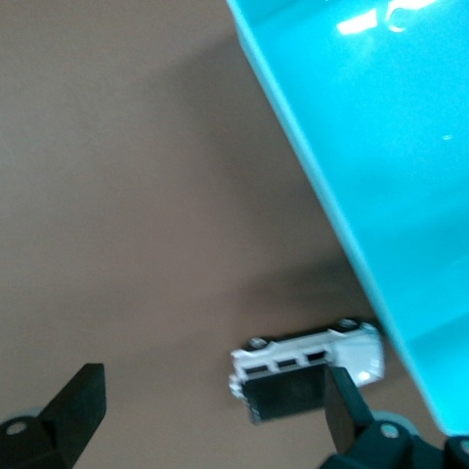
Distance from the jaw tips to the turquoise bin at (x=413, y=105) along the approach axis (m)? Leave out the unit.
0.148
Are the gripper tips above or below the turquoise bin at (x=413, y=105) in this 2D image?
below
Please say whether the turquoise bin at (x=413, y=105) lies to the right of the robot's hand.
yes
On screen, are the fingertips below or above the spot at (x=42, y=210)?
below
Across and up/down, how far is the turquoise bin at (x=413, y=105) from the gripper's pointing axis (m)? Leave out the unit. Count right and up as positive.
[0.146, 0.147]
